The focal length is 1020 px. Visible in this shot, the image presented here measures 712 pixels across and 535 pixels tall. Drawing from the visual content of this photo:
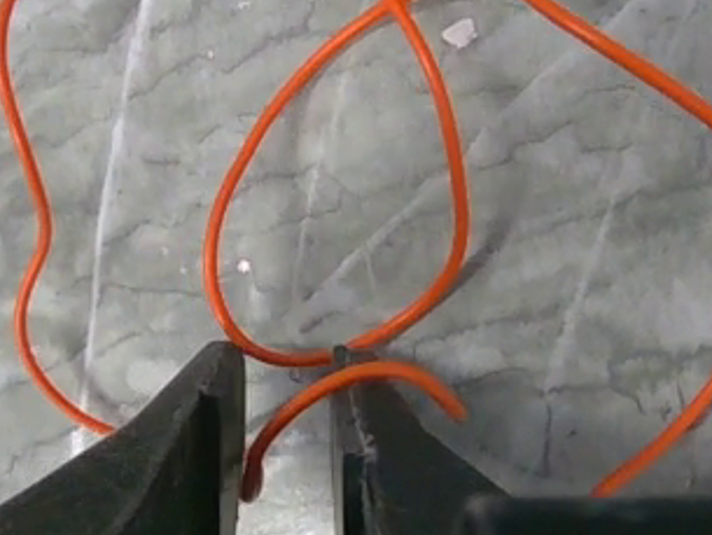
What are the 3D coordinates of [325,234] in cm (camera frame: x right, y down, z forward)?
(-0.5, -0.5, 15.1)

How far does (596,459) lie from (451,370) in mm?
24

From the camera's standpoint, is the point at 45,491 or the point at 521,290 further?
the point at 521,290

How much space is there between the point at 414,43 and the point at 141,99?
0.147 feet

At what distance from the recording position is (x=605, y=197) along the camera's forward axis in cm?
13.8

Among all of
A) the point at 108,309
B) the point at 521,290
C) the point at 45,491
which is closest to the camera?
the point at 45,491

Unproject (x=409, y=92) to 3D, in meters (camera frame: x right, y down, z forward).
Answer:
(0.007, -0.025, 0.143)

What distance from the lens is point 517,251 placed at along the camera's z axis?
143 mm

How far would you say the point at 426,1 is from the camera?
0.14 meters

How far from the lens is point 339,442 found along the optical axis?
0.15m

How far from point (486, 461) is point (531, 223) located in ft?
0.12

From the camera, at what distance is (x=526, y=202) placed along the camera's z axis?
141 millimetres

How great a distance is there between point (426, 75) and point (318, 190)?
2.3 cm

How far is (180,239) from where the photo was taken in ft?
0.52

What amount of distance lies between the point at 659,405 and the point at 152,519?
0.07 metres

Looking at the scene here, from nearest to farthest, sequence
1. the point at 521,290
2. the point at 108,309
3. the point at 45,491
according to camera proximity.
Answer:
the point at 45,491
the point at 521,290
the point at 108,309

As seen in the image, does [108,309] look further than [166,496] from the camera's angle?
Yes

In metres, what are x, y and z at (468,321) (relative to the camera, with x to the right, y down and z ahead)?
(0.016, 0.008, 0.147)

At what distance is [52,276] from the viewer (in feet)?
0.55

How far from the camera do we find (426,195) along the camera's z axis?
0.14 meters

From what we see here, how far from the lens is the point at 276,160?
15.2cm

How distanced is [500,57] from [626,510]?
0.11 meters
